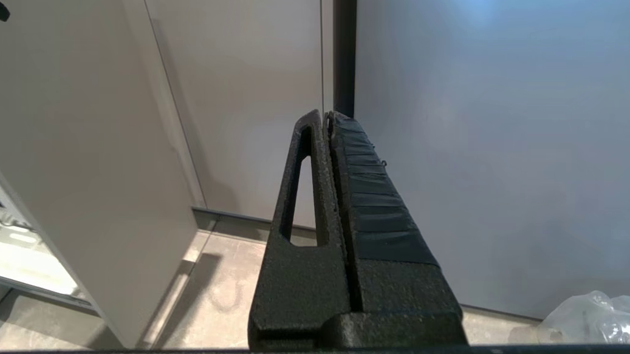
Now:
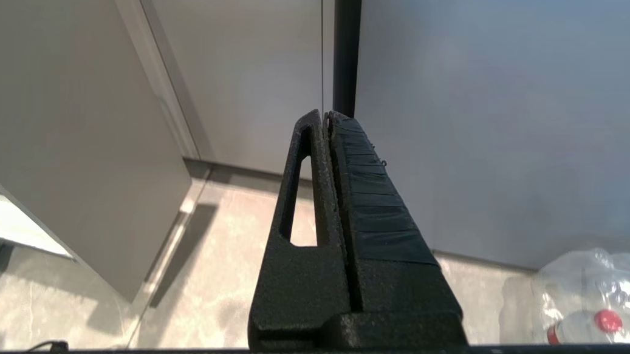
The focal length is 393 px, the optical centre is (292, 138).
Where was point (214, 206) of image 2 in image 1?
[219, 255]
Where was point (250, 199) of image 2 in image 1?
[254, 249]
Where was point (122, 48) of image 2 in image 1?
[143, 99]
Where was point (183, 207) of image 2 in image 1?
[187, 256]
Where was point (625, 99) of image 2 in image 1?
[595, 138]
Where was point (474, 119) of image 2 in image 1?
[463, 160]
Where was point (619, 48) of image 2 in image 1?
[581, 91]
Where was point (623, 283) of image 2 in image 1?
[624, 325]
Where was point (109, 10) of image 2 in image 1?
[135, 64]
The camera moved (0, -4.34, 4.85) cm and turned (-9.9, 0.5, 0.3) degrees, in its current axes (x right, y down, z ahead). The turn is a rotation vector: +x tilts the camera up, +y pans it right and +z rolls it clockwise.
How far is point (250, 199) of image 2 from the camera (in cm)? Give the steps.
Same point in image 1: (254, 249)
Lens distortion: small
With the camera's turn undone = (254, 249) rotated by (9.9, -0.5, -0.3) degrees = (252, 179)
Parallax in y = 179 - 199 = -20 px
Pixels from centre = 179 - 138 = 41 px
Depth = (focal length × move down - pixels from centre × move ahead) / parallax = (393 × (-4.34) - 41 × 4.85) / (-20) = (-1705.62 - 198.85) / (-20) = -1904.47 / (-20) = 95.2 cm
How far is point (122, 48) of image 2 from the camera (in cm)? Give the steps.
Same point in image 1: (143, 99)
Lens distortion: small
With the camera's turn undone = (143, 99) rotated by (9.9, -0.5, -0.3) degrees = (134, 29)
Parallax in y = 29 - 48 = -19 px
Pixels from centre = 29 - 138 = -109 px
Depth = (focal length × move down - pixels from centre × move ahead) / parallax = (393 × (-4.34) - (-109) × 4.85) / (-19) = (-1705.62 - (-528.65)) / (-19) = -1176.97 / (-19) = 61.9 cm
